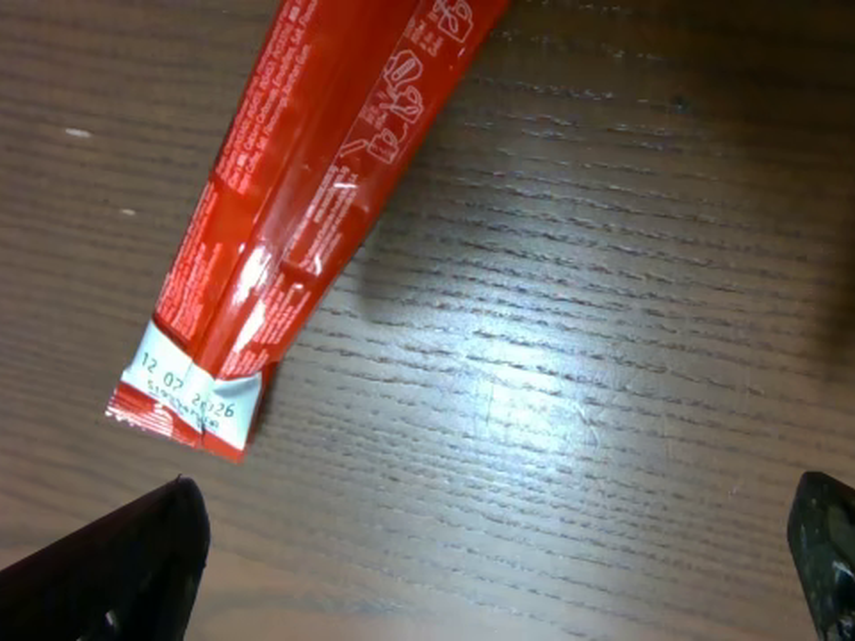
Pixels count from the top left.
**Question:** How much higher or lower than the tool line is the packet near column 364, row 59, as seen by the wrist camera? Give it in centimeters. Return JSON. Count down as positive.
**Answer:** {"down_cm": -7.0}

